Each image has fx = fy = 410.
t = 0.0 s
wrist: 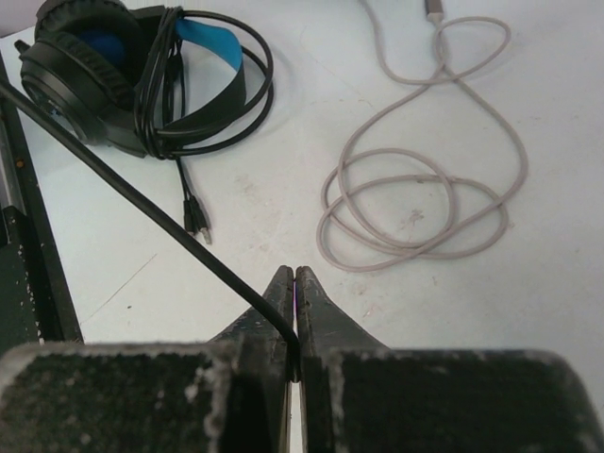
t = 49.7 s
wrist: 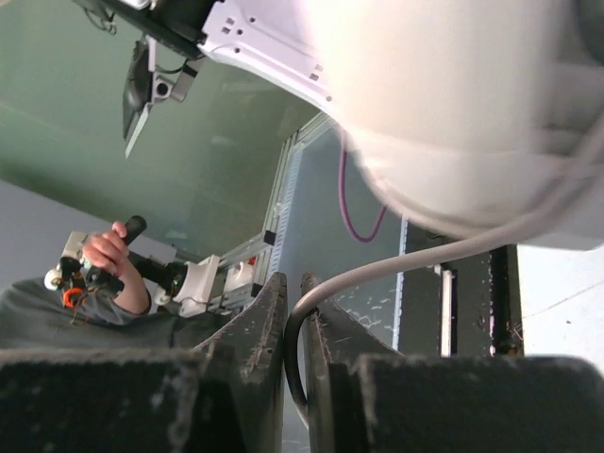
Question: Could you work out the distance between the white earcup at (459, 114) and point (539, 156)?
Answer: about 1.8 centimeters

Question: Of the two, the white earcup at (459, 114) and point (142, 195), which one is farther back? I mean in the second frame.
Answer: point (142, 195)

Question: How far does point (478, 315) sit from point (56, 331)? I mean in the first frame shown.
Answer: about 31.3 centimeters

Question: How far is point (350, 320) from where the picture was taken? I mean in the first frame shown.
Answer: about 9.5 centimeters

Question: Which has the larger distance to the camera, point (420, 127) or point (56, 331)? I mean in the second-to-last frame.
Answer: point (420, 127)

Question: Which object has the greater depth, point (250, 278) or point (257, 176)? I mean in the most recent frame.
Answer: point (257, 176)

